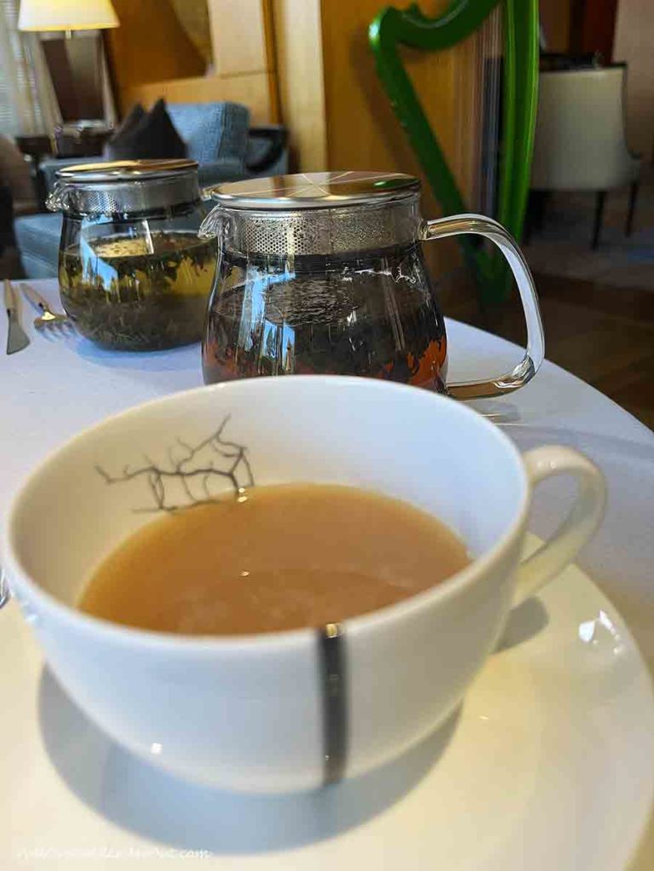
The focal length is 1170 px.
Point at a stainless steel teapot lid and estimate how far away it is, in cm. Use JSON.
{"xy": [315, 213], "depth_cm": 49.7}
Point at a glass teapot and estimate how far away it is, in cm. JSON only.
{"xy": [341, 282], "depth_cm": 51.8}
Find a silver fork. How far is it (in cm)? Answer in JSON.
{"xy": [45, 311], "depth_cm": 73.7}
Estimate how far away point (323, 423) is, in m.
0.449
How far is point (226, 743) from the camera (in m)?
0.354
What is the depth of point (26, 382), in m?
0.634
